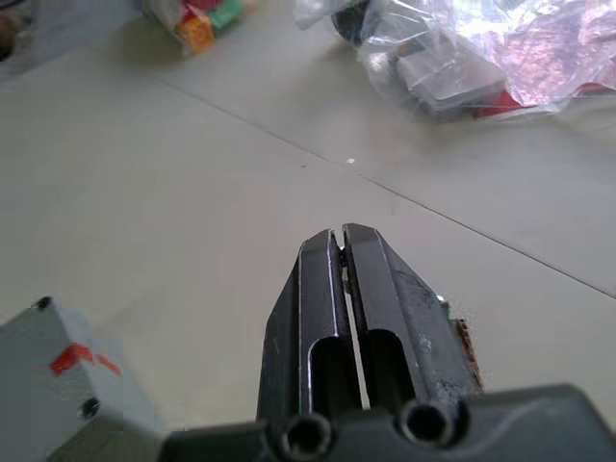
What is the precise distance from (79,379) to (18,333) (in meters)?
0.04

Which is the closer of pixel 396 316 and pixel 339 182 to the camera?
pixel 396 316

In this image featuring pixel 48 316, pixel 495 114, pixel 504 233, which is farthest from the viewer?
pixel 495 114

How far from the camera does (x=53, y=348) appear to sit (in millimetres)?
161

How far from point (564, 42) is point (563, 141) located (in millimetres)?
67

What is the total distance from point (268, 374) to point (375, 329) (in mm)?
20

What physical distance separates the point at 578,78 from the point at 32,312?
0.36 meters

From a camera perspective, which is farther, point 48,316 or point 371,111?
point 371,111

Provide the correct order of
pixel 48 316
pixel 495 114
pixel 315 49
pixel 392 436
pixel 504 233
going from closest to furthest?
pixel 392 436 → pixel 48 316 → pixel 504 233 → pixel 495 114 → pixel 315 49

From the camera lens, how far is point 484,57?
0.760 ft

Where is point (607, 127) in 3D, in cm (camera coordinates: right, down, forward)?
(21.4, -7.2, 26.5)

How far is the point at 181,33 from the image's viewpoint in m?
0.42

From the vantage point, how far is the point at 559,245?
0.21 m

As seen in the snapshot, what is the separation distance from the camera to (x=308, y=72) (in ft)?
1.27

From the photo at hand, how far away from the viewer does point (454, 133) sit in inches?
11.26

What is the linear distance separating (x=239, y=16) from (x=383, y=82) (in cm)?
29.1

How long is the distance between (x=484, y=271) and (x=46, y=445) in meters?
0.21

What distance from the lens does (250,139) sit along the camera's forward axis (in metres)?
0.32

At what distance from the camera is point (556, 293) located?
0.19 metres

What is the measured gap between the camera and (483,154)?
26.7 cm

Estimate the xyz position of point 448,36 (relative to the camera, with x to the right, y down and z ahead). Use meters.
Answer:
(0.091, -0.125, 0.242)

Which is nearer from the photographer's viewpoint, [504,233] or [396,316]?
[396,316]

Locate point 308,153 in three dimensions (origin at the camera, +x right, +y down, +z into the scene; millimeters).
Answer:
(0, -58, 294)
